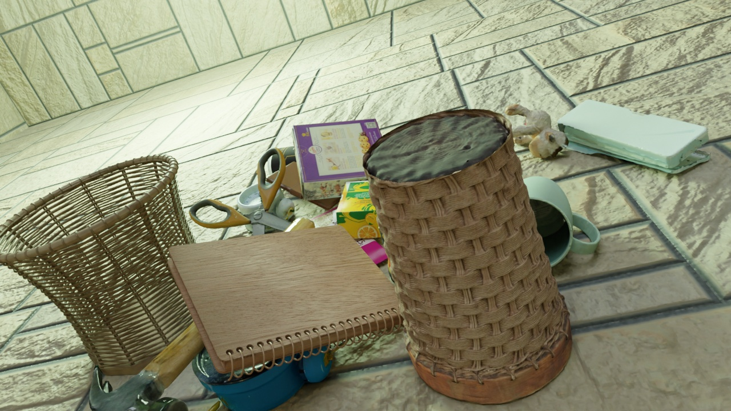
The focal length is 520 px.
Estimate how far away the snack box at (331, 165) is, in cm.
85.1
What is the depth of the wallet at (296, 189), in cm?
85.8
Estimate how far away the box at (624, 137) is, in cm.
70.6
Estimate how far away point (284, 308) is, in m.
0.529
